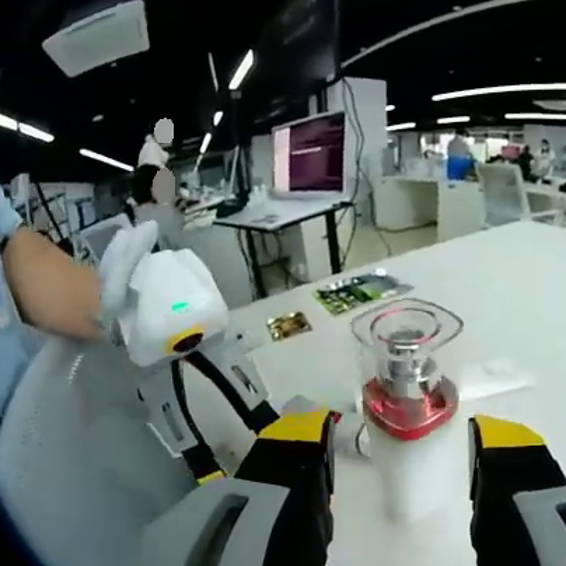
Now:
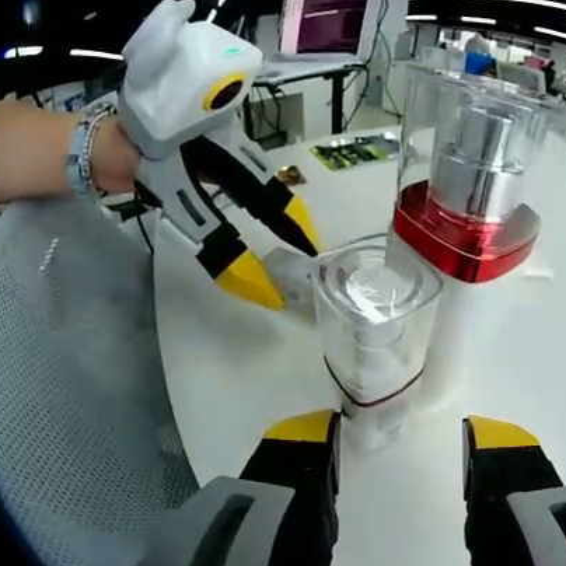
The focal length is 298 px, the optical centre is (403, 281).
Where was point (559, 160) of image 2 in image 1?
[540, 255]
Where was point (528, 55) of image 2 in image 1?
[505, 144]
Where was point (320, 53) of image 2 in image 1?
[310, 191]
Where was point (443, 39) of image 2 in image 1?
[425, 146]
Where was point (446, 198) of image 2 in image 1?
[391, 393]
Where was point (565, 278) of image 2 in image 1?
[545, 383]
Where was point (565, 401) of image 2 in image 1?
hidden
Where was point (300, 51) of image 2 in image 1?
[292, 188]
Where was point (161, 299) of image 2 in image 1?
hidden
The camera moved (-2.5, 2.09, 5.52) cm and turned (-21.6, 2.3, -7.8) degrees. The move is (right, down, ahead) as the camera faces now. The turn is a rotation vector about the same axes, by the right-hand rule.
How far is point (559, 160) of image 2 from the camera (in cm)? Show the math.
In image 1: (540, 255)
Lens distortion: too large to triangulate
Estimated depth ≈ 56.7 cm
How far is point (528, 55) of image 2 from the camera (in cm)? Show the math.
In image 1: (505, 144)
Lens distortion: too large to triangulate
Estimated depth ≈ 387.8 cm
